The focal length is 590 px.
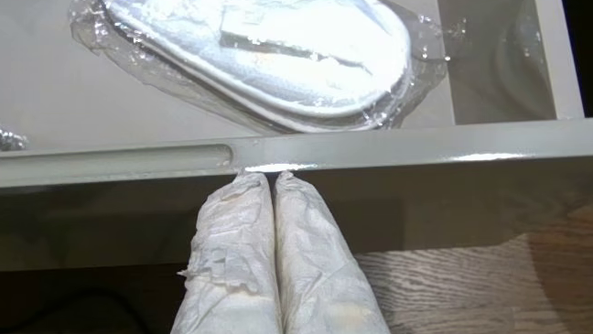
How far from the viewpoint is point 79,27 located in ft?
1.738

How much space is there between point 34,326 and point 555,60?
0.733m

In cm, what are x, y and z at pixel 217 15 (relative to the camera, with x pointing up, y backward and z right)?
(12.5, -50.3, -6.7)

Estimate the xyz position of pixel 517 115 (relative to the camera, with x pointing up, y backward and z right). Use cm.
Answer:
(3.2, -41.5, 14.4)

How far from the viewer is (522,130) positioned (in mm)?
299

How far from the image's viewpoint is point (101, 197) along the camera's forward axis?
29.0 cm

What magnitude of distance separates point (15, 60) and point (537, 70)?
1.375ft

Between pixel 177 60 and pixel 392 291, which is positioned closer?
pixel 177 60

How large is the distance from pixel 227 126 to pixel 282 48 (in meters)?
0.079

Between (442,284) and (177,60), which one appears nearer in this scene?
(177,60)

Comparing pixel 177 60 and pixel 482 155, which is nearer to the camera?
pixel 482 155

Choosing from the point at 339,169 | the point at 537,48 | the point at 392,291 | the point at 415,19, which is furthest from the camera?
the point at 392,291

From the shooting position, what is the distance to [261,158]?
0.281 meters

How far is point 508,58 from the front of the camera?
42.3 centimetres

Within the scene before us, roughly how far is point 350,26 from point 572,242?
1.919 feet

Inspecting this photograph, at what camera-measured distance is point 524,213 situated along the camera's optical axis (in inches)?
14.94

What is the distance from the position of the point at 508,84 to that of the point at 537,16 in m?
0.055

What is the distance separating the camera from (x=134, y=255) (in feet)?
1.299

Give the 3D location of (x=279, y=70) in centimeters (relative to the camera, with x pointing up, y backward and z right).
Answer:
(7.6, -48.3, -1.5)

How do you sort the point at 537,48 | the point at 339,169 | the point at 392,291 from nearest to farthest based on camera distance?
the point at 339,169
the point at 537,48
the point at 392,291

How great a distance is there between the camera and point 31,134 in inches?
19.40

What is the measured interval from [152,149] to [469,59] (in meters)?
0.299

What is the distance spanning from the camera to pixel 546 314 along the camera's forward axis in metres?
0.859
